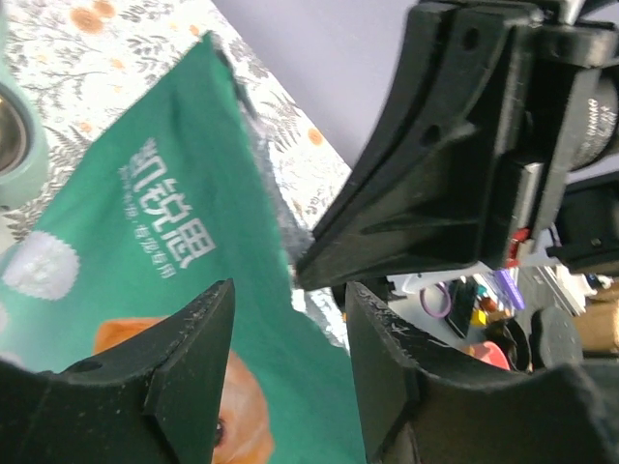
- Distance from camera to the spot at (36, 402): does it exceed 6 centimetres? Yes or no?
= No.
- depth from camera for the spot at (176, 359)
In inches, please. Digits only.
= 3.1
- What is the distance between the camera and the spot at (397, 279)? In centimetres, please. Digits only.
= 53.3
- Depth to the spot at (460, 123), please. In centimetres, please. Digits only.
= 14.7
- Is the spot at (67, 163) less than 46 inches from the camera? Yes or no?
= Yes.
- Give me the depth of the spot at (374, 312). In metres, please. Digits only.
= 0.108
